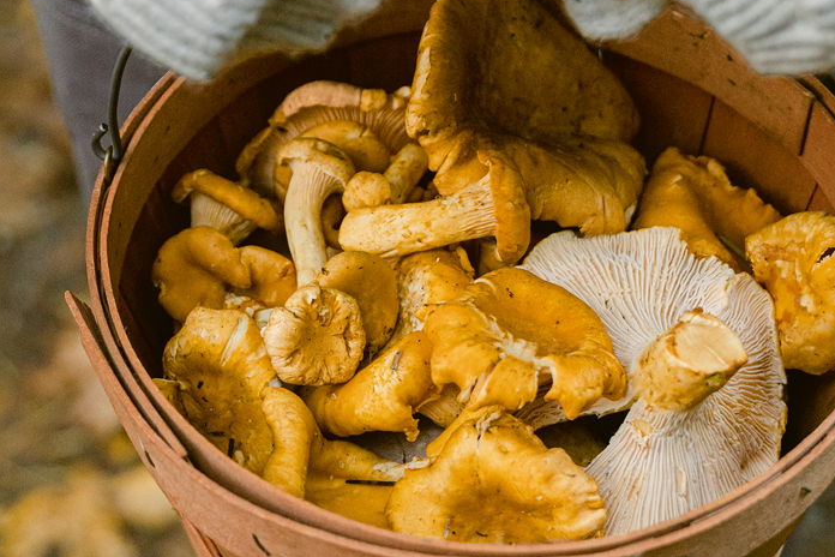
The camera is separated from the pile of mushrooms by 732 mm.
